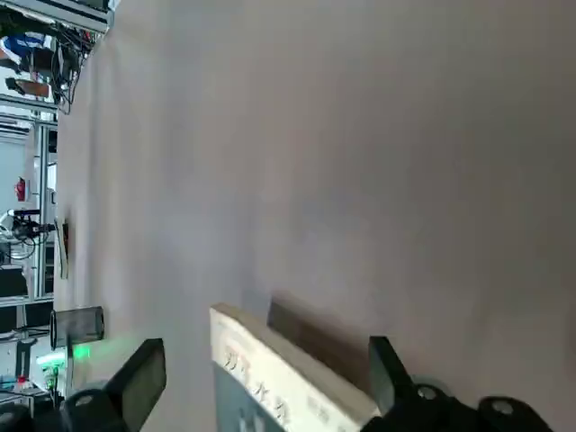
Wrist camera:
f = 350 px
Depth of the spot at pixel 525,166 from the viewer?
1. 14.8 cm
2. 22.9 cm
1
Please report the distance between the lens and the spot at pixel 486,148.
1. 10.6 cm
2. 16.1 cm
2
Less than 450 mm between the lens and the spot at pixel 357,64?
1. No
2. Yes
2
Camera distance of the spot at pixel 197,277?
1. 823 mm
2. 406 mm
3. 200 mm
2
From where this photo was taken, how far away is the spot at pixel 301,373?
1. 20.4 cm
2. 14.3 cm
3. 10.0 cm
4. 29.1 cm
1
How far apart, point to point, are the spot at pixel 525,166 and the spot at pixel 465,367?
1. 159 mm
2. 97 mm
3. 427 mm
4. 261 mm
2
